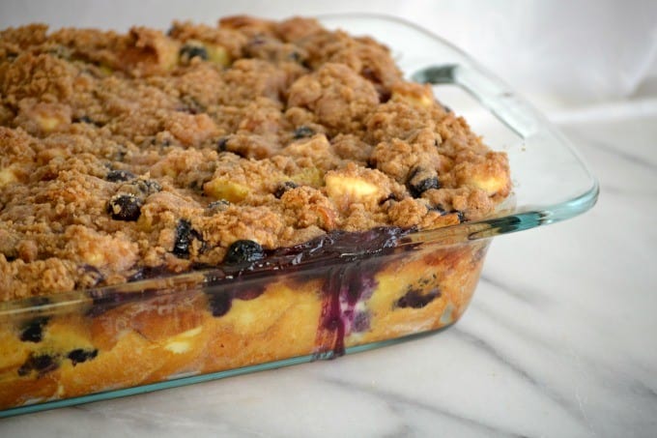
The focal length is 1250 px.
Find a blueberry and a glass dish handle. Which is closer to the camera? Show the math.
Blueberry: at (417, 299), depth ≈ 52.2 cm
Glass dish handle: at (521, 128), depth ≈ 60.1 cm
Compare the depths: 52.2 < 60.1
Closer to the camera: blueberry
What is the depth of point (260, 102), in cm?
59.5
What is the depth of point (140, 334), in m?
0.478
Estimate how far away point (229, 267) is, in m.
0.470
